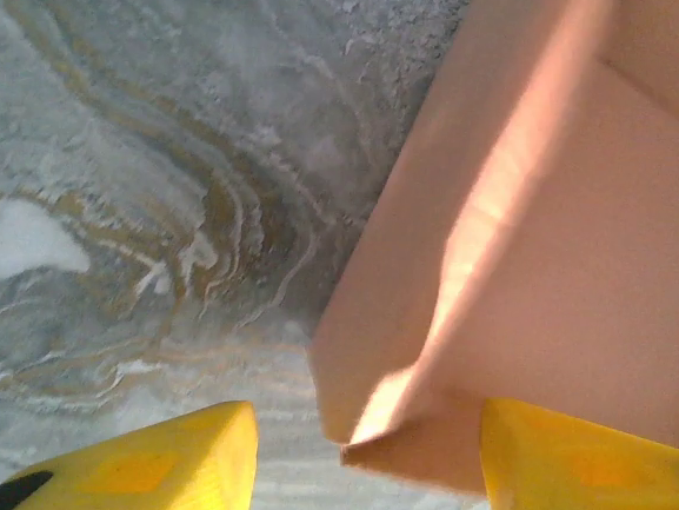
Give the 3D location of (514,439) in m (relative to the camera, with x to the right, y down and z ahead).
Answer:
(0.028, 0.029, 0.072)

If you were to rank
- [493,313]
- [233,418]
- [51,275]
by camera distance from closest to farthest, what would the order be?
1. [233,418]
2. [51,275]
3. [493,313]

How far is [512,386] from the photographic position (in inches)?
5.30

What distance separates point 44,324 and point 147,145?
48 mm

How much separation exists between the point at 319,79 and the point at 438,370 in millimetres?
83

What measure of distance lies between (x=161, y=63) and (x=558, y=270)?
0.376ft

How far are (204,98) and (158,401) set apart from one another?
7.5cm

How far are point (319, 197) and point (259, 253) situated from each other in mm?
20

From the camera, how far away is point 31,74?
96mm

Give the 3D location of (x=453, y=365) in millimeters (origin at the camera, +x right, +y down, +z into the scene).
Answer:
(32, 31, 129)

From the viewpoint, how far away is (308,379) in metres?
0.125

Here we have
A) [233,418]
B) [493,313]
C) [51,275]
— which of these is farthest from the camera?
[493,313]

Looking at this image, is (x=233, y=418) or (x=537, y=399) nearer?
(x=233, y=418)

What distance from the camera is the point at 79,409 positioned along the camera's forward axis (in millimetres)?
114

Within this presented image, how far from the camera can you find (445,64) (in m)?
0.110

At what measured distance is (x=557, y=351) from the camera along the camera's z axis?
0.135 metres

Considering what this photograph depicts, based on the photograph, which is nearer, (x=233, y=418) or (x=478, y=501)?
(x=233, y=418)

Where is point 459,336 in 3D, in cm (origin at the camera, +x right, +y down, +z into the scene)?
(3.4, 2.3, 12.8)

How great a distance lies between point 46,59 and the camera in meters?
0.096

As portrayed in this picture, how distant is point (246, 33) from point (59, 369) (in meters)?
0.089

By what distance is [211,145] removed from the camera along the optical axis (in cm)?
10.6

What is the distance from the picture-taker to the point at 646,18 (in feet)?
0.376
